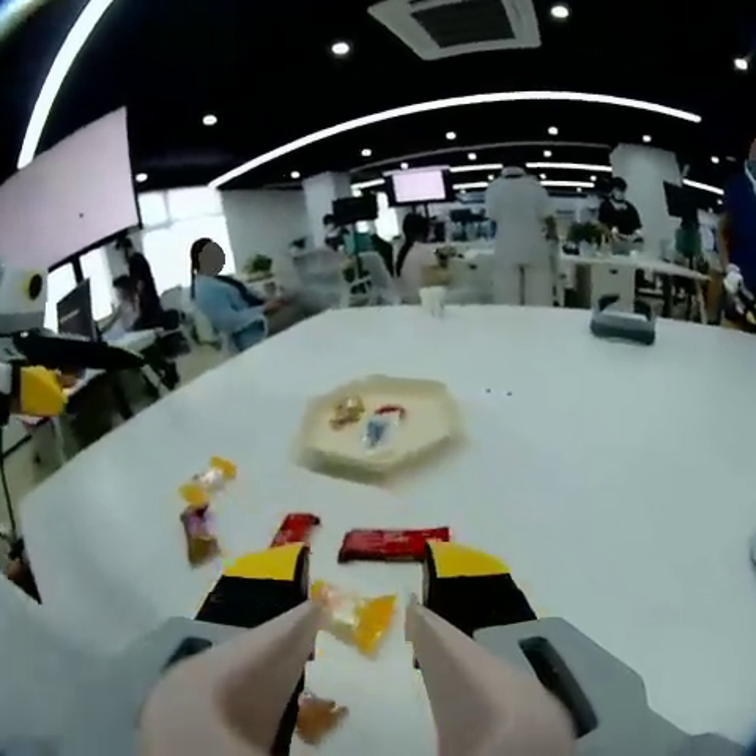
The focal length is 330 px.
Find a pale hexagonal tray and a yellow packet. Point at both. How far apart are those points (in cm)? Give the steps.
Pale hexagonal tray: pixel (334, 452), depth ≈ 36.4 cm
Yellow packet: pixel (358, 621), depth ≈ 19.1 cm
Difference across the image ≈ 9.5 cm
Depth difference = 36.4 - 19.1 = 17.3 cm
Distance = sqrt(difference across the image^2 + depth difference^2) = sqrt(9.5^2 + 17.3^2) = 19.7 cm
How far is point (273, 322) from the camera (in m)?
2.02
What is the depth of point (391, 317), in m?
0.99
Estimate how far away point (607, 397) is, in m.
0.41
